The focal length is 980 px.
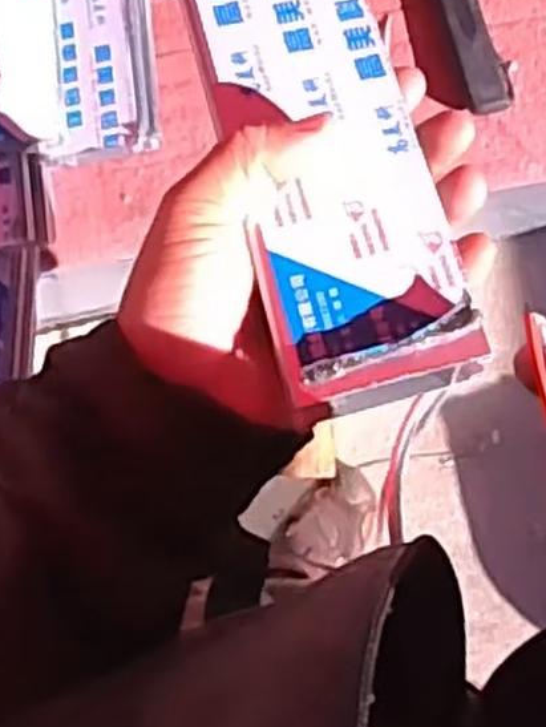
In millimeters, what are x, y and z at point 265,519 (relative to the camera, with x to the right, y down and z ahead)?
(-8, 199, 1314)

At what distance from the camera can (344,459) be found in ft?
4.181

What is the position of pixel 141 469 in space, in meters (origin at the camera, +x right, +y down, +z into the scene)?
(-0.040, 0.032, 0.315)

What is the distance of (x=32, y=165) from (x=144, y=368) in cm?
29.4

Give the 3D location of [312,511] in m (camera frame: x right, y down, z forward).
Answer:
(0.053, 0.187, 1.295)

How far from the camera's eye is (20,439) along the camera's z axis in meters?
0.307

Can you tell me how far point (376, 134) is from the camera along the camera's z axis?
0.329 metres

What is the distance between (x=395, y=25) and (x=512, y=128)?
100mm

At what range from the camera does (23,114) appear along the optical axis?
0.530 meters

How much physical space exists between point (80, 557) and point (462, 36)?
0.423 metres

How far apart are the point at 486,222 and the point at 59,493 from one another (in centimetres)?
89.2

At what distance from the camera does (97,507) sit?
1.013 ft

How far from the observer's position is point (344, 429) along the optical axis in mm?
1274

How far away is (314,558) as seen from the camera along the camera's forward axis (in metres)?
1.269

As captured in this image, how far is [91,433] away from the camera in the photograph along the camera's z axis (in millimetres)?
311

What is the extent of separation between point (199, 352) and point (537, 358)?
110mm

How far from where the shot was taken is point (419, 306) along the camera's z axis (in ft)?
1.016
